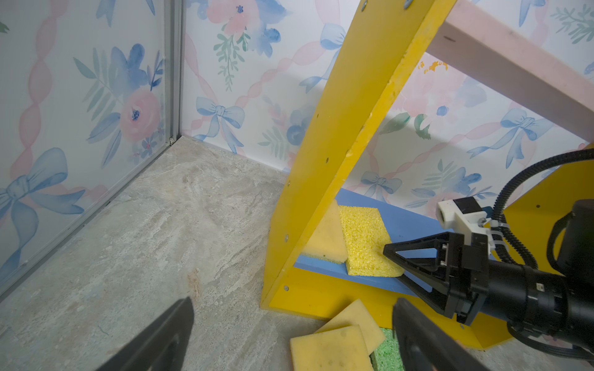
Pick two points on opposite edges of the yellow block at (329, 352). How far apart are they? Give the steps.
True size ~ 11.5 cm
Endpoints: (292, 358), (366, 347)
Apparent size = sqrt((366 - 292)**2 + (358 - 347)**2) = 75 px
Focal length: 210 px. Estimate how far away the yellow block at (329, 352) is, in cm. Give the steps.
Distance from the camera = focal length * true size / apparent size = 210 * 11.5 / 75 = 32.2 cm
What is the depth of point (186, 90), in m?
0.594
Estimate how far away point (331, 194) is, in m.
0.208
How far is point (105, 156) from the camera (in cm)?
42.7
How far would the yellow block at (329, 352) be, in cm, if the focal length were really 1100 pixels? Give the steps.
Distance from the camera = focal length * true size / apparent size = 1100 * 11.5 / 75 = 168.7 cm
